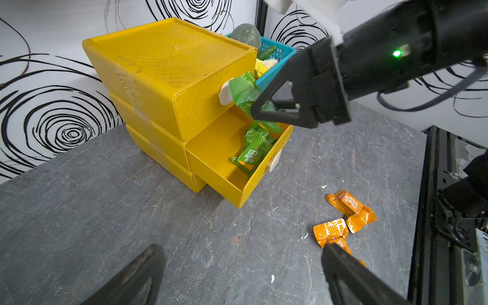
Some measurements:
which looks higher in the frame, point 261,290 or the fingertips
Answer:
the fingertips
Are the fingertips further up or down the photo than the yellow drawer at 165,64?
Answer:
down
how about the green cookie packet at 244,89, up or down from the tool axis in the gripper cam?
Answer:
up
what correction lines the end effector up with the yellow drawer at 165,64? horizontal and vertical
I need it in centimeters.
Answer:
11.0 to the left; 8.5 up
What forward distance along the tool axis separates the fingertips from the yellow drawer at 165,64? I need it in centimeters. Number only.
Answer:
21.1
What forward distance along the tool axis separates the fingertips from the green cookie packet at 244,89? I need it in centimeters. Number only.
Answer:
15.5
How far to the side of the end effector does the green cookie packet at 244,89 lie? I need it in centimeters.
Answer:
0.3 to the right
